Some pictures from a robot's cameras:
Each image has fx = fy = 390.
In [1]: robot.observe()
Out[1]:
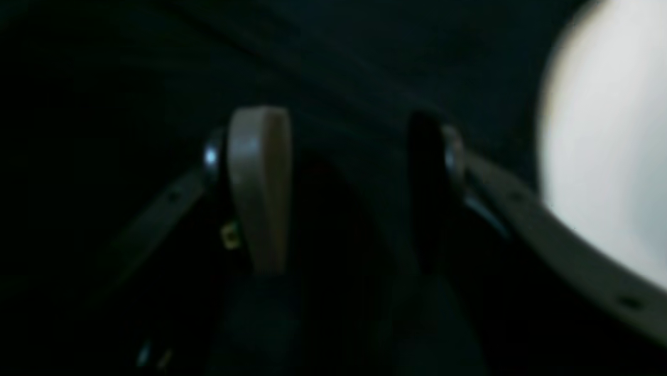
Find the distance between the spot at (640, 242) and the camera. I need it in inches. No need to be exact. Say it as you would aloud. six inches
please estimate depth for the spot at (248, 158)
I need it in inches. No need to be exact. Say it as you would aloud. three inches
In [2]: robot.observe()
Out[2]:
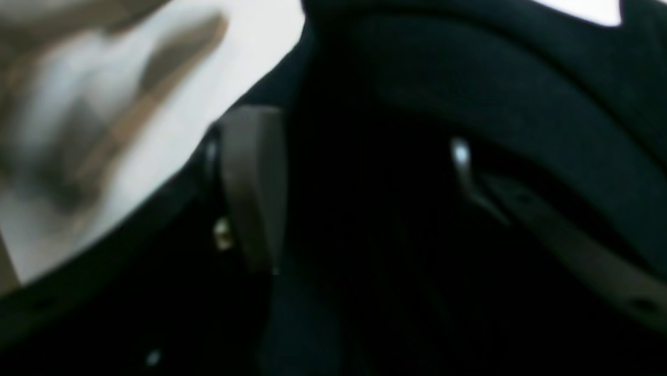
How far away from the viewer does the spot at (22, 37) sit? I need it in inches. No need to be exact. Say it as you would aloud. eight inches
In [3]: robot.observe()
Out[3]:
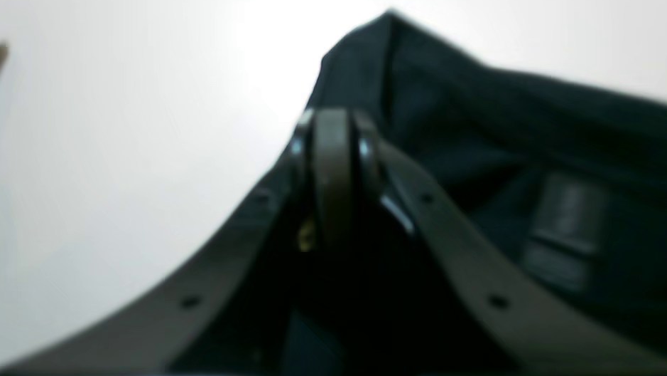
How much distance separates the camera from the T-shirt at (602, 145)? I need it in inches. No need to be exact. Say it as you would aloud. seven inches
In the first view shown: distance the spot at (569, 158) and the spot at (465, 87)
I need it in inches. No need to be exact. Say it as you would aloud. two inches
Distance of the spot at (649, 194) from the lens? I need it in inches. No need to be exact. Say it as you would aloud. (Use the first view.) six inches
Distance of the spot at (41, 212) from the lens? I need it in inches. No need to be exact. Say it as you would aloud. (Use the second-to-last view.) seven inches
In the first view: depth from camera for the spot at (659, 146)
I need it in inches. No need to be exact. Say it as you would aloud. six inches
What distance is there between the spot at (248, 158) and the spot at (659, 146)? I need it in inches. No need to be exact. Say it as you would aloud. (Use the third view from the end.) seven inches
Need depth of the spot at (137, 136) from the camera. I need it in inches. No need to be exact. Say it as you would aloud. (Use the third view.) nine inches
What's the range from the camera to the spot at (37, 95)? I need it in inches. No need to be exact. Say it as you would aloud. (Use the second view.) seven inches
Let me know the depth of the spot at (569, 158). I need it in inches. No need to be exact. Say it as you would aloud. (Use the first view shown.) six inches
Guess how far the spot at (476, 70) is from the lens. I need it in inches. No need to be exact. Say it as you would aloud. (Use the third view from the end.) five inches
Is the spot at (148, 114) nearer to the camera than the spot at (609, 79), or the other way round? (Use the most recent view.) the spot at (609, 79)
